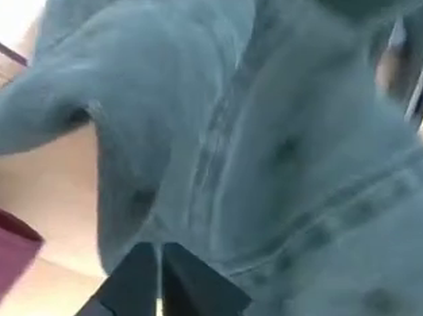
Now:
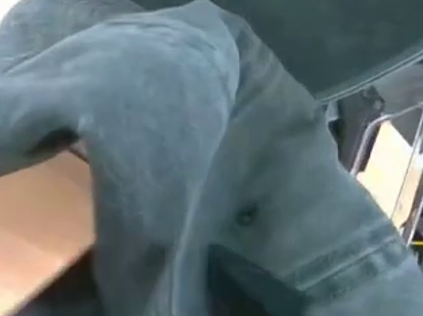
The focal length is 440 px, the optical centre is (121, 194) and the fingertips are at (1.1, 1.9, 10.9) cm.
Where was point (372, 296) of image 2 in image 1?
[405, 213]
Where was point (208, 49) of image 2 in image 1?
[211, 20]
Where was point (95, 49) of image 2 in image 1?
[114, 29]
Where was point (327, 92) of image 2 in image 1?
[381, 15]
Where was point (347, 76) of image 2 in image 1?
out of view
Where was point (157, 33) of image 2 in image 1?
[167, 7]
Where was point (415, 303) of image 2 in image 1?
out of view
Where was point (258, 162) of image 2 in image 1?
[298, 99]
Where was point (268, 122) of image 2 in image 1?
[303, 60]
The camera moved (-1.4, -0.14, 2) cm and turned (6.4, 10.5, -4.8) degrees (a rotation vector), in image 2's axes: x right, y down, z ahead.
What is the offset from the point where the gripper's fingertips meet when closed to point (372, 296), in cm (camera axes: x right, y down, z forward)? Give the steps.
Match in image 1: (405, 213)
Lens distortion: small
With the camera's turn undone = (405, 213) rotated by (-6.4, -10.5, 4.8) degrees = (300, 277)
Disparity in x = 300 - 372 = -72 px
Pixels from centre = 300 - 121 = 179 px
Depth = (focal length * move right - pixels from centre * move ahead) / disparity = (440 * (-1.4) - 179 * 2) / (-72) = (-616 - 358) / (-72) = -974 / (-72) = 13.5 cm
Right of the camera = (x - centre x) * depth / focal length = (372 - 121) * 13.5 / 440 = 7.7 cm
Down from the camera = (y - centre y) * depth / focal length = (296 - 194) * 13.5 / 440 = 3.1 cm
Offset = (right, down, depth) - fingertips = (7.7, 3.1, 13.5) - (1.1, 1.9, 10.9) = (6.6, 1.2, 2.6) cm
Between the fingers? no
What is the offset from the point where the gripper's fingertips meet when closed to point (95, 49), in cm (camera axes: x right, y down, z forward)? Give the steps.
Match in image 1: (114, 29)
Lens distortion: small
With the camera's turn undone = (114, 29) rotated by (-6.4, -10.5, 4.8) degrees = (46, 77)
Disparity in x = 46 - 95 = -49 px
Pixels from centre = 46 - 121 = -75 px
Depth = (focal length * move right - pixels from centre * move ahead) / disparity = (440 * (-1.4) - (-75) * 2) / (-49) = (-616 - (-150)) / (-49) = -466 / (-49) = 9.5 cm
Right of the camera = (x - centre x) * depth / focal length = (95 - 121) * 9.5 / 440 = -0.6 cm
Down from the camera = (y - centre y) * depth / focal length = (49 - 194) * 9.5 / 440 = -3.1 cm
Offset = (right, down, depth) - fingertips = (-0.6, -3.1, 9.5) - (1.1, 1.9, 10.9) = (-1.7, -5.0, -1.4) cm
Between the fingers? no
